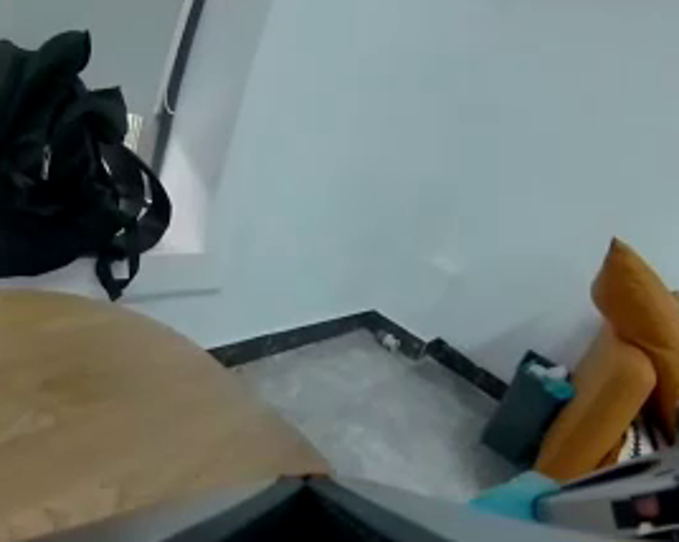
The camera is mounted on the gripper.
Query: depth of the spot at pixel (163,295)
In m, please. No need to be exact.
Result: 0.77
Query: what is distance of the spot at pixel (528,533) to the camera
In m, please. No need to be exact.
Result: 0.07
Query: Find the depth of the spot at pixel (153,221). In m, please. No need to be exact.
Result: 0.71
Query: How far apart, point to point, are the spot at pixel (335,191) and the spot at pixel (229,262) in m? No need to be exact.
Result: 0.38
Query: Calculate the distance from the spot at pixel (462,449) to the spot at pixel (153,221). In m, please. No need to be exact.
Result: 1.06
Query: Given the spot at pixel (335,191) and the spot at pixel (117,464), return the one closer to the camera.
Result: spot at pixel (117,464)
